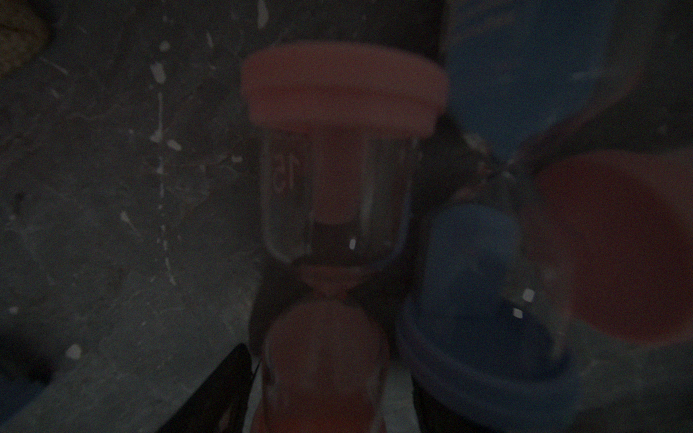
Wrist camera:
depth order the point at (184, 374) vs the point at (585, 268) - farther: The point at (184, 374)
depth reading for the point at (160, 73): 7.6 centimeters
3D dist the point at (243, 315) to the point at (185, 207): 4.4 centimeters
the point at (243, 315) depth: 9.6 centimeters
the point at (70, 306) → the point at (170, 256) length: 5.0 centimeters
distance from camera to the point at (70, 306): 9.8 centimeters
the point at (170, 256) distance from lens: 9.1 centimeters
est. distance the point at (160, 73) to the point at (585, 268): 13.3 centimeters
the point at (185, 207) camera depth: 8.7 centimeters
